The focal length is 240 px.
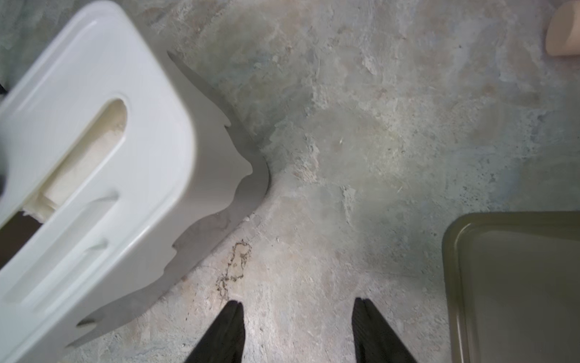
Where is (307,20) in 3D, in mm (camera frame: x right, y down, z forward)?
(14, -113, 180)

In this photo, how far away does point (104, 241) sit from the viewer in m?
0.11

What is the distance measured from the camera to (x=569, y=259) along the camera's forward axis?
0.12 m

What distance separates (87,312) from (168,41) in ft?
0.66

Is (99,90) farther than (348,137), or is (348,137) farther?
(348,137)

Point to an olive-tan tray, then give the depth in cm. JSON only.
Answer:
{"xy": [542, 297], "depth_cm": 12.1}

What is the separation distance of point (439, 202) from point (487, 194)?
0.03 meters

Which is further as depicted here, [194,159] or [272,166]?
[272,166]

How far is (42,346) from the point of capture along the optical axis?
0.12 meters

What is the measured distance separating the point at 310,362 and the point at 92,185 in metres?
0.16

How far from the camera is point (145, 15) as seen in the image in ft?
0.74

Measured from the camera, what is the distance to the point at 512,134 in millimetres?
137

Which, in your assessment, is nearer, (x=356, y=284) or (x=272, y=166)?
(x=356, y=284)

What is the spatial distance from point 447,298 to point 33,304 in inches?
8.12

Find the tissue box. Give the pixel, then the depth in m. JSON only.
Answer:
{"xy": [151, 169], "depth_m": 0.103}

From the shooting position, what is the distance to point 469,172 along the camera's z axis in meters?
0.14

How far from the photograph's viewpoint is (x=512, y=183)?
0.14 m

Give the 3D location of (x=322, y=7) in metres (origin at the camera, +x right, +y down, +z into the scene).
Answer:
(0.025, -0.121, 0.177)

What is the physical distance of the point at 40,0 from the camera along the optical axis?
0.27 metres
